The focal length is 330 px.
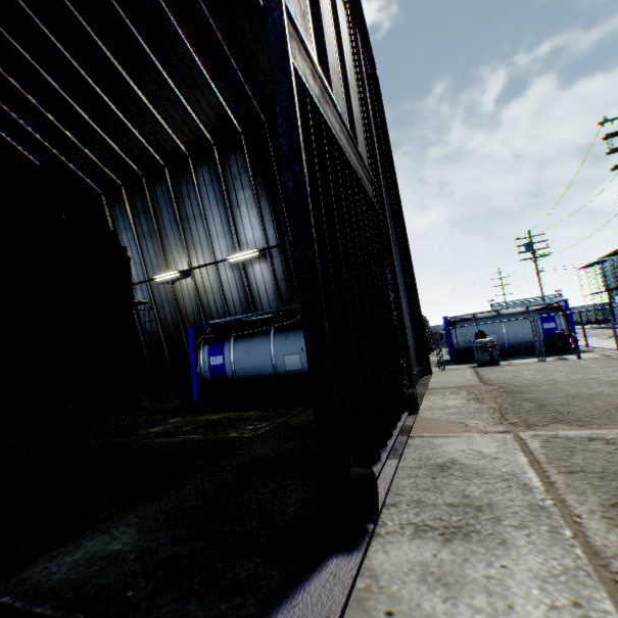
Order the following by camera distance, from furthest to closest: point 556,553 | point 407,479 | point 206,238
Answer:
1. point 206,238
2. point 407,479
3. point 556,553

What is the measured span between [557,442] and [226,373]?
949 cm

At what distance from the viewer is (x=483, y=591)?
1.95m

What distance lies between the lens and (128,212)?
16562 millimetres

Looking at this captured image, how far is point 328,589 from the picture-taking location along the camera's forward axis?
6.74 ft

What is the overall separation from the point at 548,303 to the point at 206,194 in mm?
20777

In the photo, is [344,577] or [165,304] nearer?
[344,577]

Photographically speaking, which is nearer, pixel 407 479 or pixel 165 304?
pixel 407 479

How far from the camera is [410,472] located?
3.78 meters

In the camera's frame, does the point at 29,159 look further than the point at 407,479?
Yes

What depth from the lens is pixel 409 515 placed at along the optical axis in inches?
113

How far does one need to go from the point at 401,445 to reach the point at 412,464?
568mm

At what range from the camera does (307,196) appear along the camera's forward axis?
9.72 feet

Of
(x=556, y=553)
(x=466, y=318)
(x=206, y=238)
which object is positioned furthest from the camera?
(x=466, y=318)

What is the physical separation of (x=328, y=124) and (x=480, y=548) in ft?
15.1

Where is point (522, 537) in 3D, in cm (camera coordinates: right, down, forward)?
(156, 167, 239)

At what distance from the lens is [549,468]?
344cm

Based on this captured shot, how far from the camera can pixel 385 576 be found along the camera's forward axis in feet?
7.14

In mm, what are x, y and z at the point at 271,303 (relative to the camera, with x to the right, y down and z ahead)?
(-1726, -243, 14679)

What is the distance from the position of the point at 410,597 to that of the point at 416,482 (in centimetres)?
161

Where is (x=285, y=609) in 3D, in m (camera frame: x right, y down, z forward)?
(-0.14, 1.78, 1.94)

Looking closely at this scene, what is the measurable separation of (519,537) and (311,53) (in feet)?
17.2

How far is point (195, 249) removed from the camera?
51.3 feet
